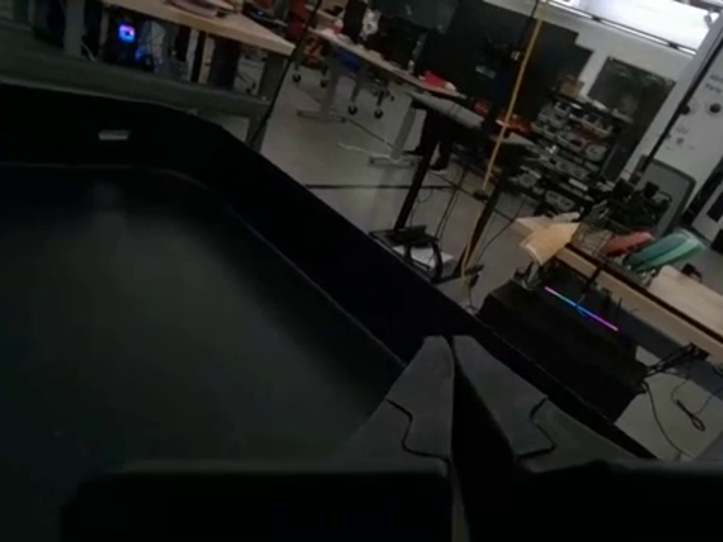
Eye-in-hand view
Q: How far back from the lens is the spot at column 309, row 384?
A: 19.1 cm
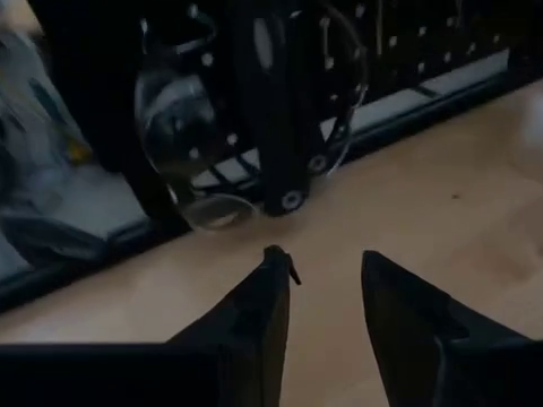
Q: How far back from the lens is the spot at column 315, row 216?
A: 29.6 cm
